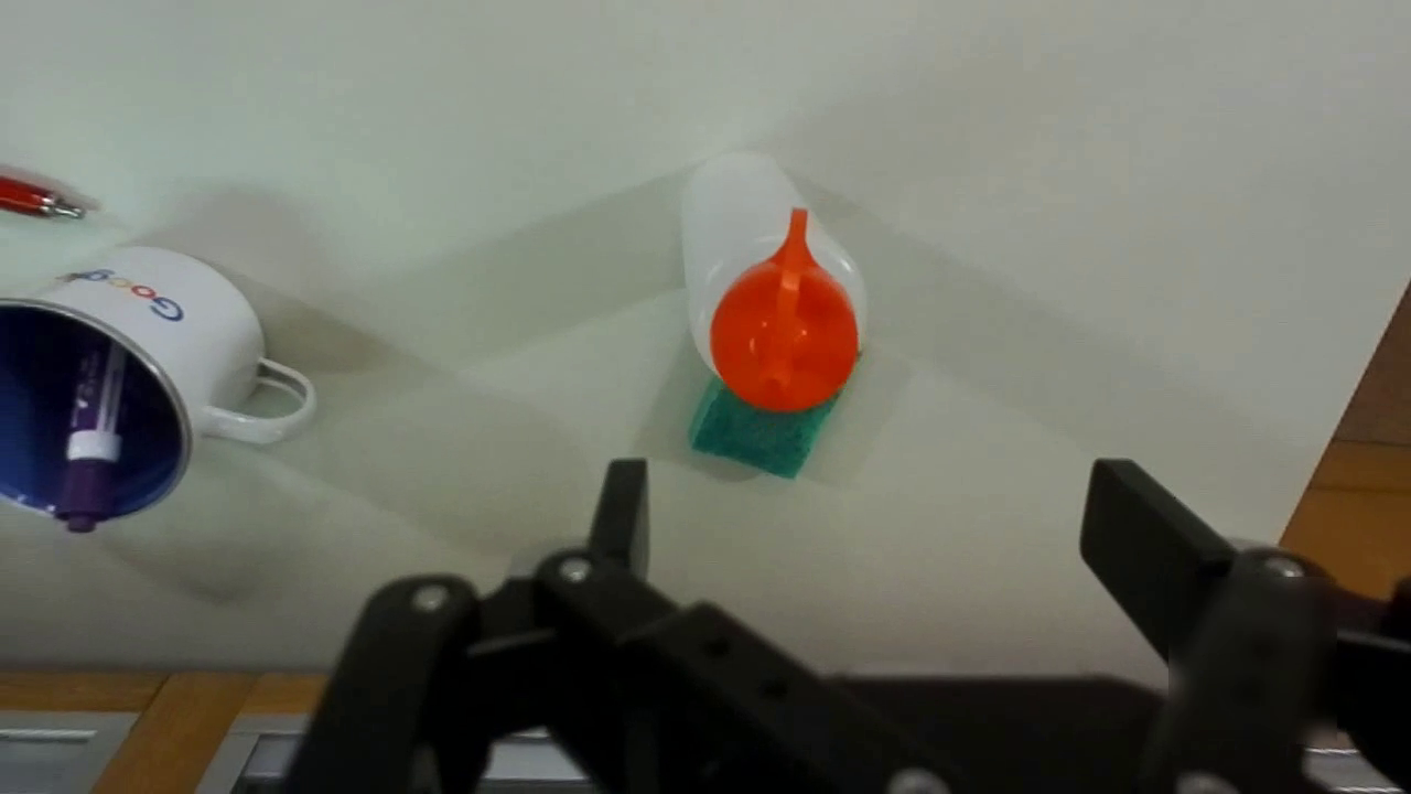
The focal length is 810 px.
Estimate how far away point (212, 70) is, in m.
0.341
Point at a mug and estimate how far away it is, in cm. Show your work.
Pixel: (154, 299)
Opposite edges: (92, 268), (174, 486)
Apparent span = sqrt((174 - 92)^2 + (486 - 268)^2) = 233 px
True span ≈ 9.5 cm
Distance = focal length * true span / apparent span = 810 * 9.5 / 233 = 33.0 cm
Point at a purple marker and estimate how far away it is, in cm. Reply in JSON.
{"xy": [95, 442], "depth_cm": 33.1}
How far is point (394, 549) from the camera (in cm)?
46.5
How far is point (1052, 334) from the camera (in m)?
0.424
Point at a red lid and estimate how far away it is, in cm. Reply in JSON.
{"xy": [781, 323], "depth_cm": 22.5}
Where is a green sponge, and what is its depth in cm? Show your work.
Pixel: (756, 437)
Opposite edges: (700, 402), (816, 438)
Apparent span = sqrt((816 - 700)^2 + (438 - 402)^2) = 121 px
True span ≈ 6.5 cm
Distance = focal length * true span / apparent span = 810 * 6.5 / 121 = 43.5 cm
